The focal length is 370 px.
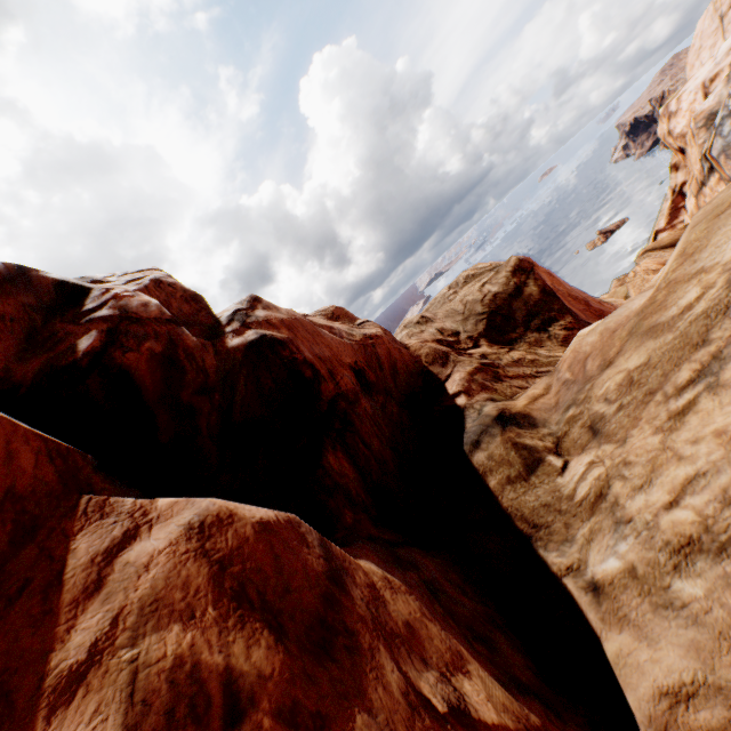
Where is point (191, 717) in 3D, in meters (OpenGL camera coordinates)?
(-1.05, -2.12, -2.20)

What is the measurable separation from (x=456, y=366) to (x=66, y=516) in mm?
10354

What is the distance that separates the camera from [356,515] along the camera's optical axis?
21.7 feet

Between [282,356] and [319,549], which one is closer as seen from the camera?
[319,549]

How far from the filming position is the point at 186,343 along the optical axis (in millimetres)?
7203

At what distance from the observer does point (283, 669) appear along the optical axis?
2.60 metres

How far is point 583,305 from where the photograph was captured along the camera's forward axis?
592 inches

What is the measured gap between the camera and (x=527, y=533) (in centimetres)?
630

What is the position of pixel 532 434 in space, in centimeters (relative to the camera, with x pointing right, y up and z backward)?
(358, -148, -782)

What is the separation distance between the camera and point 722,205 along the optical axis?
20.0ft

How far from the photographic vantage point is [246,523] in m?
3.60

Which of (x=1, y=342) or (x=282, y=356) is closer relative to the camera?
(x=1, y=342)

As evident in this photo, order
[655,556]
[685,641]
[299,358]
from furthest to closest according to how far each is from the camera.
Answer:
[299,358] > [655,556] > [685,641]

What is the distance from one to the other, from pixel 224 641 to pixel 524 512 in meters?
5.64

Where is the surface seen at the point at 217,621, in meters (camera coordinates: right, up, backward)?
(-1.10, -1.90, -2.71)

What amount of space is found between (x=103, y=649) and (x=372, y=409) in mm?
8061

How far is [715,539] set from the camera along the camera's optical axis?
3.79 meters

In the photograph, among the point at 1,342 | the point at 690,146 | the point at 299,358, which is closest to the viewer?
the point at 1,342

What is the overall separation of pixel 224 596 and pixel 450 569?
14.5 feet

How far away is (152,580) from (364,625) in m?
1.93

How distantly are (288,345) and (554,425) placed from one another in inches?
239

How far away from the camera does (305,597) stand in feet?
10.6
